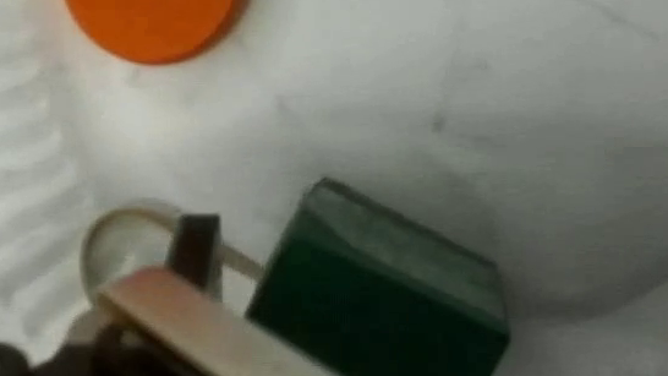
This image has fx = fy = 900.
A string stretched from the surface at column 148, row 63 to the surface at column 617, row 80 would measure 3.7 inches.
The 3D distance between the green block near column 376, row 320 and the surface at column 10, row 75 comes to 3.8 inches.
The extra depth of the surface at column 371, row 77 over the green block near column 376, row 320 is 1.1 inches.
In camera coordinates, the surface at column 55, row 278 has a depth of 7.6 inches.
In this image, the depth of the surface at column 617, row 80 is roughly 7.0 inches.
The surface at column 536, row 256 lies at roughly 7.3 inches from the camera.
